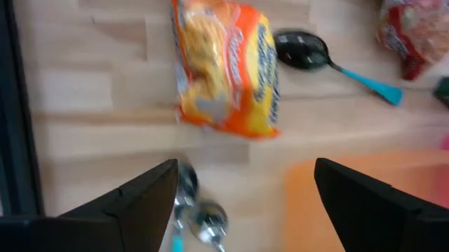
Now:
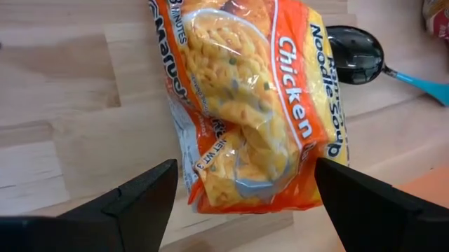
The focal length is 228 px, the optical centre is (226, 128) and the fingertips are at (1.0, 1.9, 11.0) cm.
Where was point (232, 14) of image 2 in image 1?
[207, 15]
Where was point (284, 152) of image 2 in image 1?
[220, 86]
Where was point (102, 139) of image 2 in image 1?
[135, 78]
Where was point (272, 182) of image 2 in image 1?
[214, 103]
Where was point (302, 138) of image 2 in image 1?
[234, 83]
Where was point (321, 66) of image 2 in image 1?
[260, 48]
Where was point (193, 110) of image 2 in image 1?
[186, 67]
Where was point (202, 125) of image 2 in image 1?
[190, 76]
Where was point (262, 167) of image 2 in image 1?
[211, 95]
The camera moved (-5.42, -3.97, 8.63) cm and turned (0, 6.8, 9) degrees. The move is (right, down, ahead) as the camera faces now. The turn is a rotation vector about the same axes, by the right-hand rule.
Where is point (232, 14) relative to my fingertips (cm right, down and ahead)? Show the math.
In image 1: (207, 15)
Lens distortion: small
Corrected for the turn = (207, 15) rotated by (0, -6.8, -9) degrees = (161, 19)
Shift in x = 161 − 232 = -71 px
Pixels from centre = 161 − 226 = -65 px
Depth = (focal length × move right − pixels from centre × move ahead) ÷ shift = (228 × (-5.42) − (-65) × 8.63) ÷ (-71) = (-1235.76 − (-560.95)) ÷ (-71) = -674.81 ÷ (-71) = 9.5 cm
Right of the camera = (x − centre x) × depth ÷ focal length = (232 − 226) × 9.5 ÷ 228 = 0.2 cm
Down from the camera = (y − centre y) × depth ÷ focal length = (14 − 128) × 9.5 ÷ 228 = -4.8 cm
From the fingertips = (right, down, depth) − fingertips = (0.2, -4.8, 9.5) − (1.0, 1.9, 11.0) = (-0.8, -6.7, -1.5) cm
Would closing now pinch that exact spot? no
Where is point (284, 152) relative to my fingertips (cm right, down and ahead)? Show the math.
In image 1: (220, 86)
Lens distortion: small
Corrected for the turn = (220, 86) rotated by (0, -6.8, -9) degrees = (186, 89)
Shift in x = 186 − 284 = -98 px
Pixels from centre = 186 − 226 = -40 px
Depth = (focal length × move right − pixels from centre × move ahead) ÷ shift = (228 × (-5.42) − (-40) × 8.63) ÷ (-98) = (-1235.76 − (-345.2)) ÷ (-98) = -890.56 ÷ (-98) = 9.1 cm
Right of the camera = (x − centre x) × depth ÷ focal length = (284 − 226) × 9.1 ÷ 228 = 2.3 cm
Down from the camera = (y − centre y) × depth ÷ focal length = (152 − 128) × 9.1 ÷ 228 = 1.0 cm
From the fingertips = (right, down, depth) − fingertips = (2.3, 1.0, 9.1) − (1.0, 1.9, 11.0) = (1.3, -0.9, -1.9) cm
Would closing now pinch that exact spot? maybe
